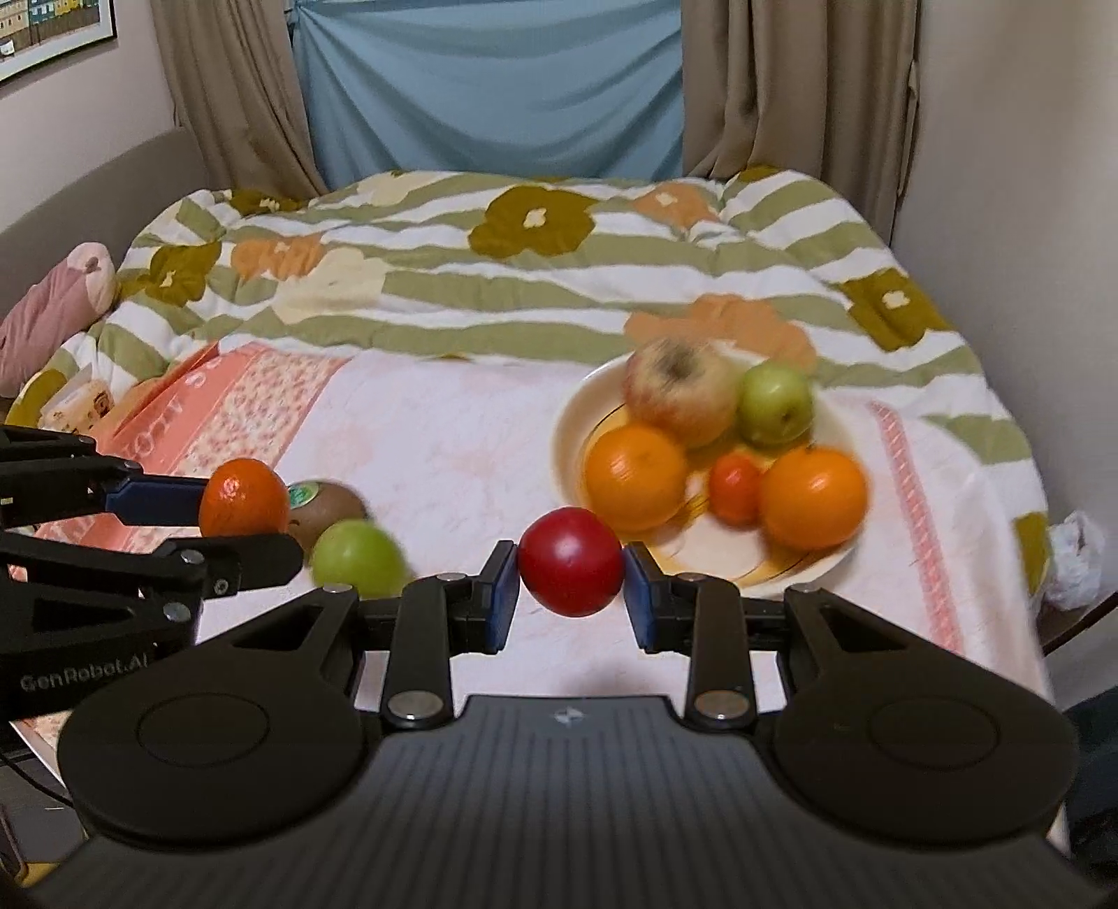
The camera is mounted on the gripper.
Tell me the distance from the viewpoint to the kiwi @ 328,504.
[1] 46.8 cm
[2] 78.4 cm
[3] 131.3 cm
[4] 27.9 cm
[4] 27.9 cm
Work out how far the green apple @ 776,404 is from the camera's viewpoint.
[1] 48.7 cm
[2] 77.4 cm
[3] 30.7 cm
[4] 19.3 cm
[3] 30.7 cm
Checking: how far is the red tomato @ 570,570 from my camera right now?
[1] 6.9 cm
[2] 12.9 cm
[2] 12.9 cm
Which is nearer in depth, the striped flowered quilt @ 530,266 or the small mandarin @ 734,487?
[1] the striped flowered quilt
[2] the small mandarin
[2] the small mandarin
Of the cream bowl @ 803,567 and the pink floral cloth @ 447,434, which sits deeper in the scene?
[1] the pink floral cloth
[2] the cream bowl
[1] the pink floral cloth
